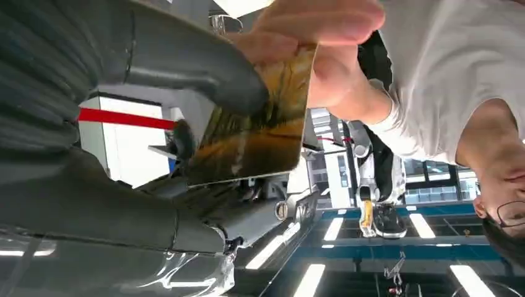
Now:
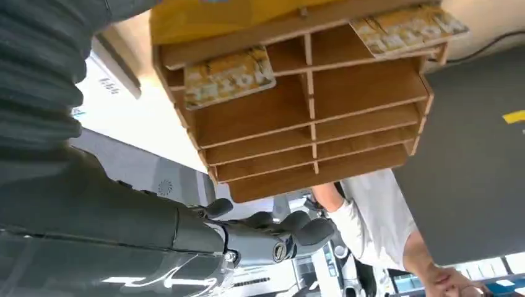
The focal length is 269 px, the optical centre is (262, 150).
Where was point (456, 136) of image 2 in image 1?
out of view
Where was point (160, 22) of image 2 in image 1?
out of view
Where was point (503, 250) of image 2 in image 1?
out of view
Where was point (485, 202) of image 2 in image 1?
out of view
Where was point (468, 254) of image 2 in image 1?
out of view
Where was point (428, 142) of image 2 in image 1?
out of view
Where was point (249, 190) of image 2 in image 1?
out of view
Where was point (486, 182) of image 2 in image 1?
out of view
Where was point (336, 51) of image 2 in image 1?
out of view
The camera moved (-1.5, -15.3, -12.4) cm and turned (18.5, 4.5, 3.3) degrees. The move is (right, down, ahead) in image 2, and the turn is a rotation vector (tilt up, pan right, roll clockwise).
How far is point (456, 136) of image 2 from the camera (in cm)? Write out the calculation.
Match in image 1: out of view, so can't triangulate
Estimated depth ≈ 32.9 cm
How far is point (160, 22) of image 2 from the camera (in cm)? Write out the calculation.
Match in image 1: out of view, so can't triangulate
Estimated depth ≈ 18.3 cm
